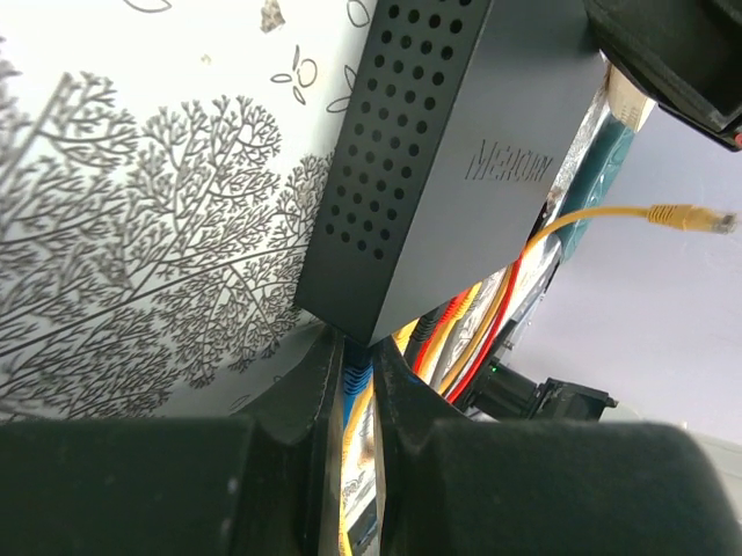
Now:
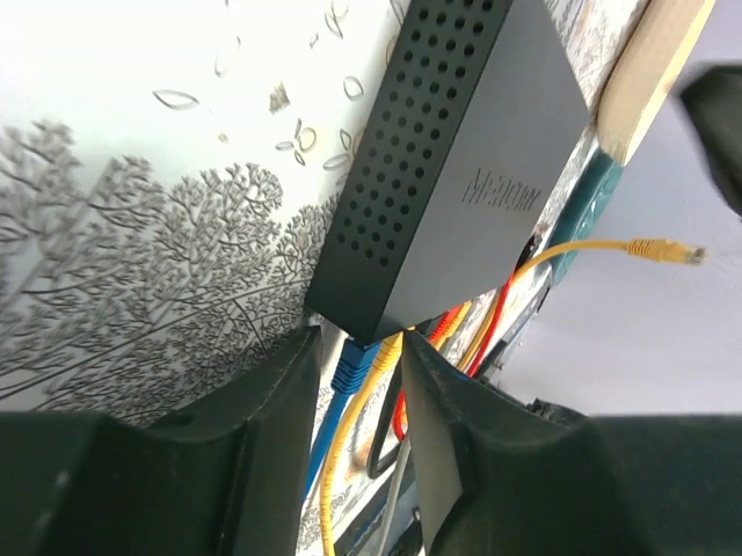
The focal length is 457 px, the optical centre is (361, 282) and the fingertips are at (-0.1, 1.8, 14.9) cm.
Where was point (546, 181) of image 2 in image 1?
[559, 148]
